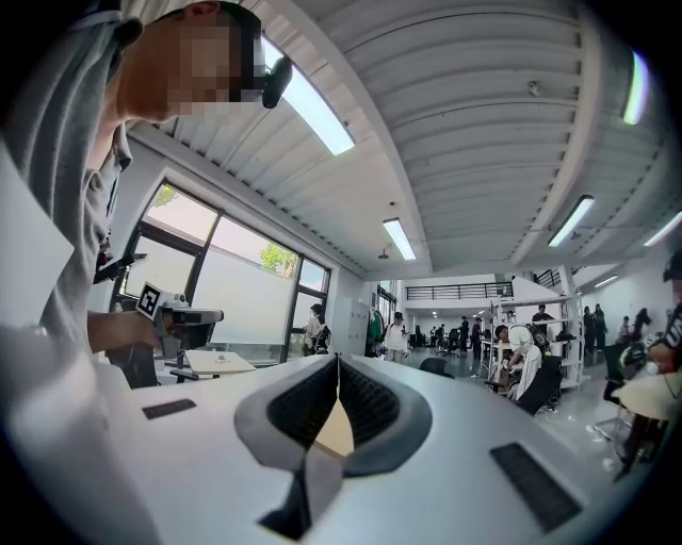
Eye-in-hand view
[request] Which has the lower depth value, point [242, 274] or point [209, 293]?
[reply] point [209, 293]
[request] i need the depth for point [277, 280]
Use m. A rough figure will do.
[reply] about 2.8 m
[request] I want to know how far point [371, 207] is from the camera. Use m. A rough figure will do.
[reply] about 2.1 m
